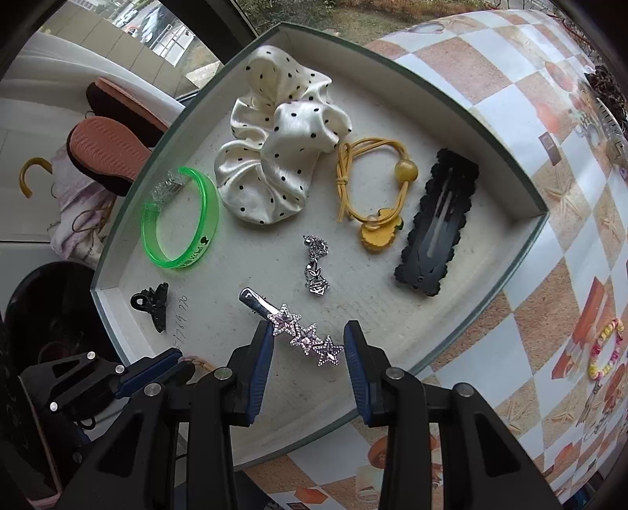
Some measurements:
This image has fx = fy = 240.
**Question:** Give me the direct distance from pixel (378, 419) to pixel (451, 435). Answer in m.
**Answer:** 0.03 m

**Question:** Give me the direct distance from pixel (143, 328) to pixel (426, 261).
(A) 0.08 m (B) 0.14 m (C) 0.24 m
**Answer:** (C)

**Question:** Give me the direct distance from pixel (296, 437) to pixel (136, 231).
(A) 0.10 m (B) 0.21 m
**Answer:** (B)

**Question:** Can you tell me whether pixel (426, 261) or pixel (451, 435) is closer to the camera?
(A) pixel (451, 435) (B) pixel (426, 261)
**Answer:** (A)

**Question:** is pixel (143, 328) behind pixel (296, 437) depth-wise
(A) No (B) Yes
**Answer:** (B)

